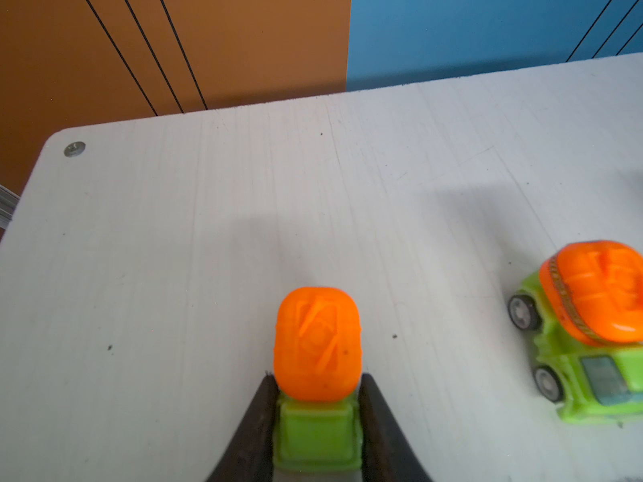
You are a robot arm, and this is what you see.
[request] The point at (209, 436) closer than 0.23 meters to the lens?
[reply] yes
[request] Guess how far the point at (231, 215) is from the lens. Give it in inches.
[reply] 5.4 inches
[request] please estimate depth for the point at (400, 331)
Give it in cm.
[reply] 11.1 centimeters
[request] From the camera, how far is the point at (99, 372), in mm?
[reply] 106 millimeters
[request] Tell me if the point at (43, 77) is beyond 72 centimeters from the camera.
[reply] no
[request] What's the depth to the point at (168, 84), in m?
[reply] 0.353 meters
